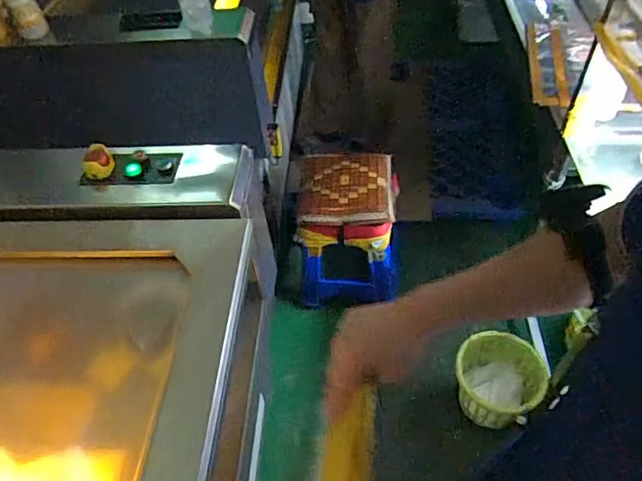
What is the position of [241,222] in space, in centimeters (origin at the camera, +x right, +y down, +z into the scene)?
(-13.4, -3.1, 84.1)

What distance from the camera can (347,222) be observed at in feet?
5.135

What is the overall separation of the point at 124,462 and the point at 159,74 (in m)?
1.040

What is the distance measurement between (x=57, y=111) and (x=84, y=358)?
2.672 ft

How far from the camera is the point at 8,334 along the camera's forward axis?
92.3 centimetres

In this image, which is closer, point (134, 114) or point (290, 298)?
point (134, 114)

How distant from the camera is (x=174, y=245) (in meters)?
0.838

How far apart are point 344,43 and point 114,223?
6.568 ft

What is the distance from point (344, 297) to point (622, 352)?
4.714ft

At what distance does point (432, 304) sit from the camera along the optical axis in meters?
0.542

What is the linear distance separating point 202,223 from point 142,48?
2.256ft

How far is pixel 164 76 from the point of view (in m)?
1.449

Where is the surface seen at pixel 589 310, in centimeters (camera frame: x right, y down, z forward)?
(27.1, 7.0, 50.5)

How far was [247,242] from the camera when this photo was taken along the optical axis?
0.831 metres

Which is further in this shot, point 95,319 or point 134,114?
point 134,114

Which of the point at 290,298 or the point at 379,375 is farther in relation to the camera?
the point at 290,298

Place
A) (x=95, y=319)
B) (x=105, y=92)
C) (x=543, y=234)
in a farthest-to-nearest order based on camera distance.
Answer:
(x=105, y=92) > (x=95, y=319) > (x=543, y=234)

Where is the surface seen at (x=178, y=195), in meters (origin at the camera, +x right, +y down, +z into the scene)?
(-0.534, -0.169, 1.871)

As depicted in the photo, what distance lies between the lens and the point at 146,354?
948 mm

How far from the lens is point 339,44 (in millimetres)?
2532

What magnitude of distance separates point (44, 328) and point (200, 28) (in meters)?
0.816

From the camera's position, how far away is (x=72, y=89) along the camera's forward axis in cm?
139.5

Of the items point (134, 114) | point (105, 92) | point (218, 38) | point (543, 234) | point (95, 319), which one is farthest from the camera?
point (134, 114)
